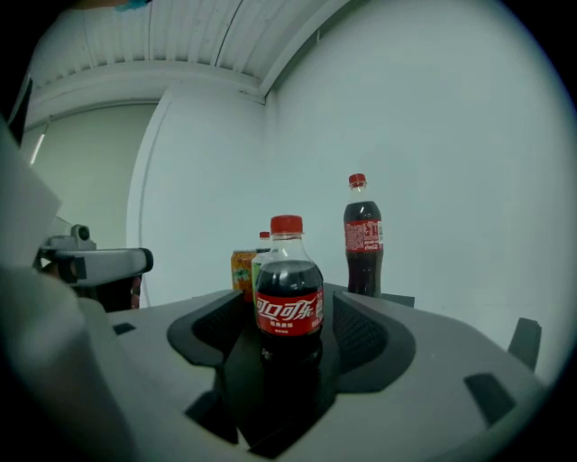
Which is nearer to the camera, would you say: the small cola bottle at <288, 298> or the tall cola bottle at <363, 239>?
The small cola bottle.
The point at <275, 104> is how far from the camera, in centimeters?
107.0 cm.
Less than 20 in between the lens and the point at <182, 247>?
Nope.
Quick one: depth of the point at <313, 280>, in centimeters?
10.9 cm.
